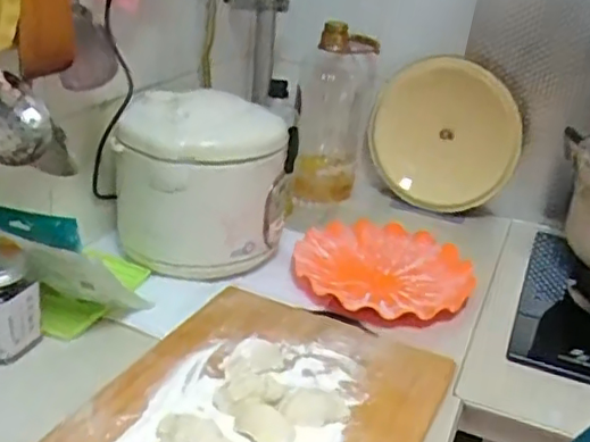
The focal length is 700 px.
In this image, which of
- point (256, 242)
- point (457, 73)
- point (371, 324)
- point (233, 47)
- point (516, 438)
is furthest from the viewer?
point (233, 47)

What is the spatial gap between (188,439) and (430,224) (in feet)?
2.53

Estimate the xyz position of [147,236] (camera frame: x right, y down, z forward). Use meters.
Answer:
(-0.194, 0.021, 0.925)

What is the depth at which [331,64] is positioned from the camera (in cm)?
123.4

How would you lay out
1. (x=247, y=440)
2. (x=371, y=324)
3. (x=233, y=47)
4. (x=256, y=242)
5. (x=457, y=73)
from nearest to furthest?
(x=247, y=440) < (x=371, y=324) < (x=256, y=242) < (x=457, y=73) < (x=233, y=47)

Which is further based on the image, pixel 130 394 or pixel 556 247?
pixel 556 247

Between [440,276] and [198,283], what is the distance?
1.149 feet

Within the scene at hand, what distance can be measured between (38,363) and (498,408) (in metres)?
0.53

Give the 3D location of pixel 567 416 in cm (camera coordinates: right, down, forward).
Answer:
(30.8, 22.1, 77.6)

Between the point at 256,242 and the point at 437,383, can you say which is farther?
the point at 256,242

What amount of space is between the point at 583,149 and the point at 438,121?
36.8 centimetres

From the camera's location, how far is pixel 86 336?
844 mm

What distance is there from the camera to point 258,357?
0.77m

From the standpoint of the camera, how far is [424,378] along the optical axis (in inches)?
31.76

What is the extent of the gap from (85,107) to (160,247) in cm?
24.2

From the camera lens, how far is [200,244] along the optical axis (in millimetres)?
933

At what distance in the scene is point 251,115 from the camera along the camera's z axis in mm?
1002

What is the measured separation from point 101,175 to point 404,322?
1.614 feet

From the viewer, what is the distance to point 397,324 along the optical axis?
0.88 metres

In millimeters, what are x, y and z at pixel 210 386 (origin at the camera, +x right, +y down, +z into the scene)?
(-87, 173, 731)

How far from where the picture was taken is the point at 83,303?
0.87m

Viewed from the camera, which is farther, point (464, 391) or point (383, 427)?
point (464, 391)

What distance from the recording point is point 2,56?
719mm
